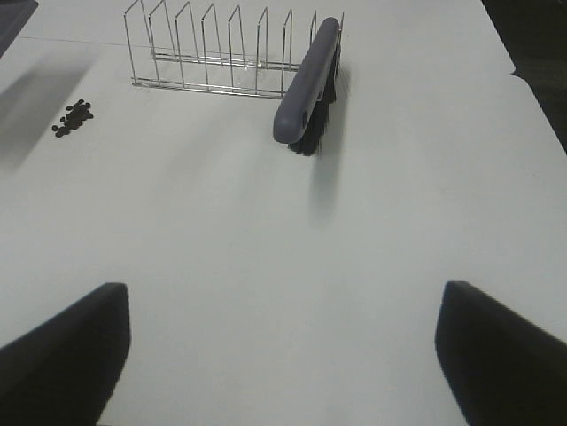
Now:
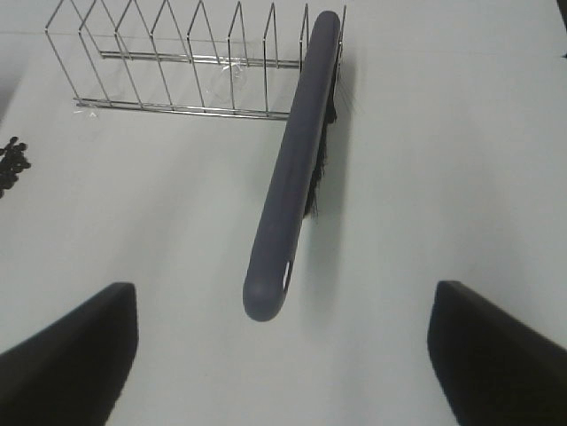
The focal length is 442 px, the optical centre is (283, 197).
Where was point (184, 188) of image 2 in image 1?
[215, 135]
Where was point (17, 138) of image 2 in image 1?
[83, 101]
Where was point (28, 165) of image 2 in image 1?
[92, 116]
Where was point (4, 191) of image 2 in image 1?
[71, 131]
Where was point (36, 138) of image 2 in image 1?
[99, 102]
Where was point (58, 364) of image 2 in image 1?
on the gripper
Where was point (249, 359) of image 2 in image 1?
[265, 237]
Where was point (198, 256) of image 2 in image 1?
[225, 174]
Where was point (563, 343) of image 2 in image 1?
[520, 235]
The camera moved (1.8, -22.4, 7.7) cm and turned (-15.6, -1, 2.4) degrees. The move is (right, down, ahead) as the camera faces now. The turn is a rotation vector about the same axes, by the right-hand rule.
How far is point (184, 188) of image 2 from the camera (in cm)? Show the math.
In image 1: (215, 135)
Lens distortion: small
Corrected for the turn = (215, 135) rotated by (15.6, 1, -2.4) degrees = (212, 8)
Parallax in y = 8 − 188 = -180 px
Pixels from centre = 8 − 197 = -189 px
Depth = (focal length × move down − pixels from centre × move ahead) ÷ parallax = (442 × (-22.4) − (-189) × 7.7) ÷ (-180) = (-9900.8 − (-1455.3)) ÷ (-180) = -8445.5 ÷ (-180) = 46.9 cm
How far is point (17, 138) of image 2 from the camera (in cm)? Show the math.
In image 1: (83, 101)
Lens distortion: small
Corrected for the turn = (83, 101) rotated by (15.6, 1, -2.4) degrees = (66, -25)
Parallax in y = -25 − 138 = -163 px
Pixels from centre = -25 − 197 = -222 px
Depth = (focal length × move down − pixels from centre × move ahead) ÷ parallax = (442 × (-22.4) − (-222) × 7.7) ÷ (-163) = (-9900.8 − (-1709.4)) ÷ (-163) = -8191.4 ÷ (-163) = 50.3 cm
